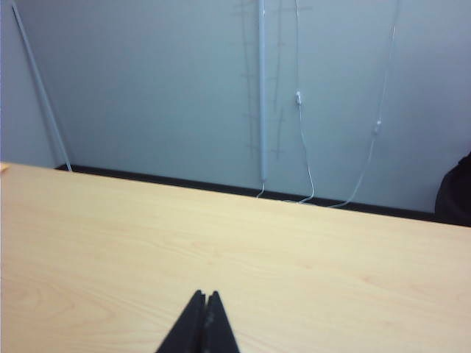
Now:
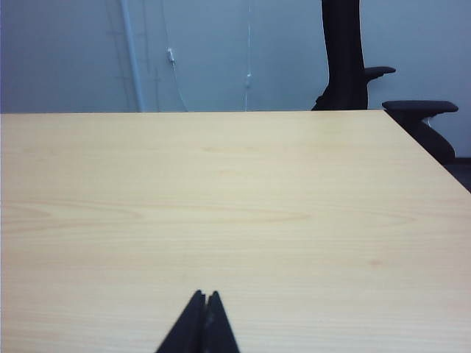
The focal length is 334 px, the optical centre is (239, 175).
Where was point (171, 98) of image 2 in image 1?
[292, 138]
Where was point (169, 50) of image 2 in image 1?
[298, 93]
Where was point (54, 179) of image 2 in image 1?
[223, 297]
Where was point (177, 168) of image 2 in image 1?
[337, 307]
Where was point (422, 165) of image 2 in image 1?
out of view
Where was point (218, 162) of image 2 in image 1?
[379, 305]
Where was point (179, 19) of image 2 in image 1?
[312, 65]
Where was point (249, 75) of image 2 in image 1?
[378, 122]
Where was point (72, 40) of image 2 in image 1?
[211, 80]
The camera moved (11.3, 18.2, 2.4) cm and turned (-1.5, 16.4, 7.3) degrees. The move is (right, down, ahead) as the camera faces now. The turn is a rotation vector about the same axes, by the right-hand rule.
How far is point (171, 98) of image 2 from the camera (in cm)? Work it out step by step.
Match in image 1: (292, 138)
Lens distortion: small
Corrected for the turn = (292, 138) rotated by (1.5, -16.4, -7.3) degrees = (190, 129)
Parallax in y = 129 - 98 = 31 px
Pixels from centre = 129 - 175 = -46 px
Depth = (focal length × move down - pixels from centre × move ahead) / parallax = (334 × 18.2 - (-46) × 2.4) / 31 = (6078.8 - (-110.4)) / 31 = 6189.2 / 31 = 199.7 cm
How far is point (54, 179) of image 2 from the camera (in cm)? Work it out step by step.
Match in image 1: (223, 297)
Lens distortion: small
Corrected for the turn = (223, 297) rotated by (1.5, -16.4, -7.3) degrees = (140, 300)
Parallax in y = 300 - 179 = 121 px
Pixels from centre = 300 - 175 = 125 px
Depth = (focal length × move down - pixels from centre × move ahead) / parallax = (334 × 18.2 - 125 × 2.4) / 121 = (6078.8 - 300) / 121 = 5778.8 / 121 = 47.8 cm
